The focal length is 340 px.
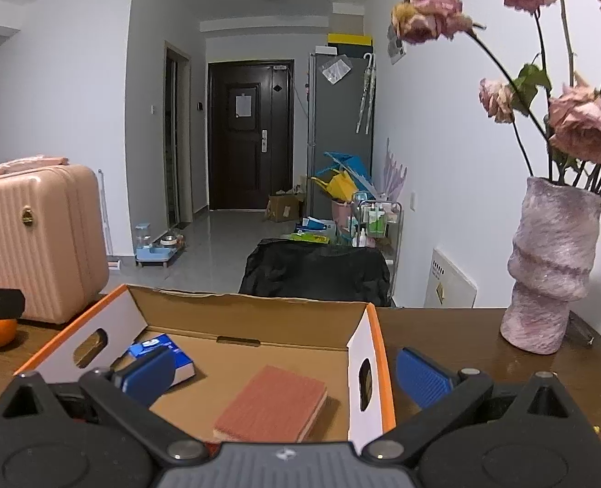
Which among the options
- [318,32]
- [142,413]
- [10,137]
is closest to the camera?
[142,413]

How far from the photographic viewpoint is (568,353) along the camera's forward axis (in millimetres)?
387

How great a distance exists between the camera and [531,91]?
0.283m

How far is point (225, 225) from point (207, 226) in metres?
0.221

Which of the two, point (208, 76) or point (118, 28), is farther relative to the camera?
point (208, 76)

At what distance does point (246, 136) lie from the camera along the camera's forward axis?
14.998 feet

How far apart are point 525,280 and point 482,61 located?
0.895 meters

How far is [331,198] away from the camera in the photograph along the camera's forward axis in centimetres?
277.2

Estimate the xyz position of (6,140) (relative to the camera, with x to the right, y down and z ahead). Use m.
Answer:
(-2.850, -1.097, 2.303)

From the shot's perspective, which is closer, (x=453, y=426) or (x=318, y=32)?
(x=453, y=426)

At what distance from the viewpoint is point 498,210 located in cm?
90.7

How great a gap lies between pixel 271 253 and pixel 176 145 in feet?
10.028

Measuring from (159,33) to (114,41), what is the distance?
0.711m

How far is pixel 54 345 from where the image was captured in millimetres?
275

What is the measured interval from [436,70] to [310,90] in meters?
1.584

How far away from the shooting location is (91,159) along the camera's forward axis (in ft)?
7.952

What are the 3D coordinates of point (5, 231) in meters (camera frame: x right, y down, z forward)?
(-0.434, -0.028, 0.364)

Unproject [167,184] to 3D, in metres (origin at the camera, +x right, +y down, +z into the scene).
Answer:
(-1.422, -0.663, 3.460)

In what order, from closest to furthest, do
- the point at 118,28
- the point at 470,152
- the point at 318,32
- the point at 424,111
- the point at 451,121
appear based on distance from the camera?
the point at 470,152
the point at 451,121
the point at 424,111
the point at 118,28
the point at 318,32

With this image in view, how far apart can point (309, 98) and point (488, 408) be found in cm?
296.5

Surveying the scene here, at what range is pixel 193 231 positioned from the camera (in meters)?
3.800

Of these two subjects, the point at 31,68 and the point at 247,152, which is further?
the point at 247,152

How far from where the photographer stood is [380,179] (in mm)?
2530
